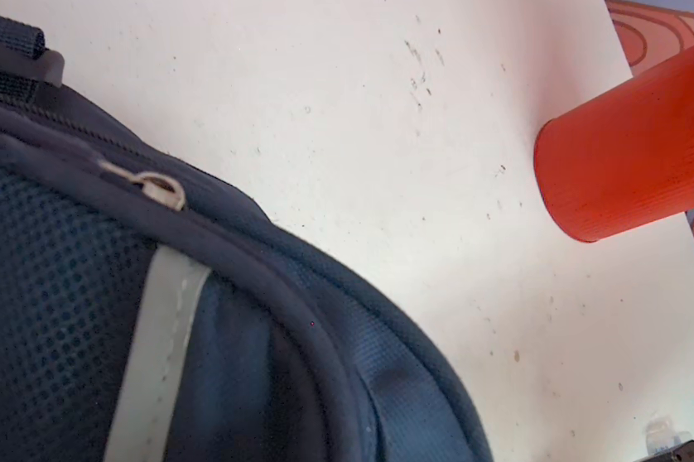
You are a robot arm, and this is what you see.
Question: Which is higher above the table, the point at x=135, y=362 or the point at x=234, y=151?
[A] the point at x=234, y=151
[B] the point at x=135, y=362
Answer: B

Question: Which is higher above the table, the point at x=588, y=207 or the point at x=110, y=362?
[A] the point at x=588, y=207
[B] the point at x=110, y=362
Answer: B

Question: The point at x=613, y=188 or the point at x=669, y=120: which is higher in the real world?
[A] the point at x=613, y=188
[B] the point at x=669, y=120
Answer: B

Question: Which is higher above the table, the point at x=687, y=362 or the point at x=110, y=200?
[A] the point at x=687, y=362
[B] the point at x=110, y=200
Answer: B

